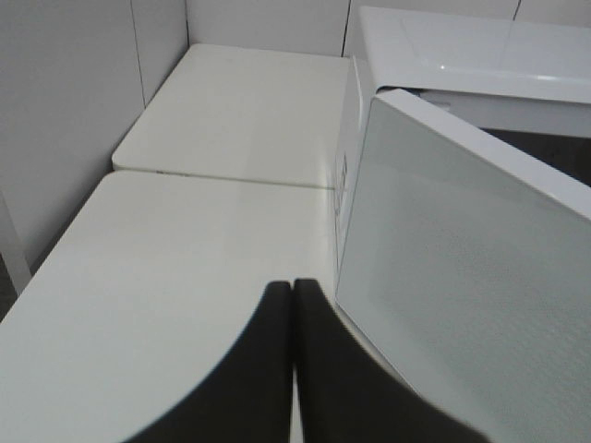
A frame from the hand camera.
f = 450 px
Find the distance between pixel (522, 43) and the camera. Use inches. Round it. It's about 18 in away.
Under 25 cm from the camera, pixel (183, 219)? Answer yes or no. no
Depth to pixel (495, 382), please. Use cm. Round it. 34 cm.
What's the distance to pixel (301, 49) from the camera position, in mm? It's roughly 1134 mm from the lens.
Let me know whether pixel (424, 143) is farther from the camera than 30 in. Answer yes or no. no
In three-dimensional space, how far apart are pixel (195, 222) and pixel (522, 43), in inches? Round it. Estimated: 17 in.
